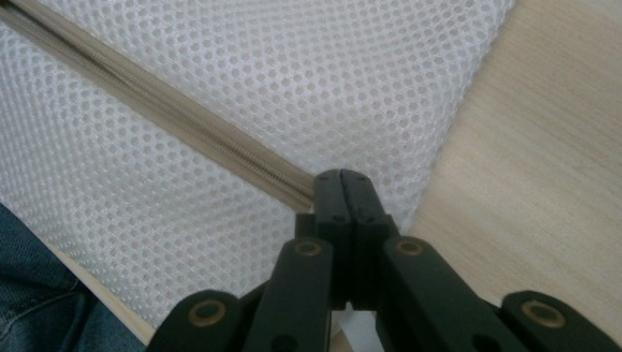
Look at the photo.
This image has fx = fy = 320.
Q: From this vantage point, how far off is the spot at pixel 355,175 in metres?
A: Approx. 0.089 m
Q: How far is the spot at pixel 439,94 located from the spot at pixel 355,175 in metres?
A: Approx. 0.040 m
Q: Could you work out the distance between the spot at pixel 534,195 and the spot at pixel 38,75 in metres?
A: Approx. 0.165 m
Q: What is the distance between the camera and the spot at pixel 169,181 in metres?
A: Approx. 0.096 m
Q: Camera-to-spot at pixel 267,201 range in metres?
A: Approx. 0.093 m
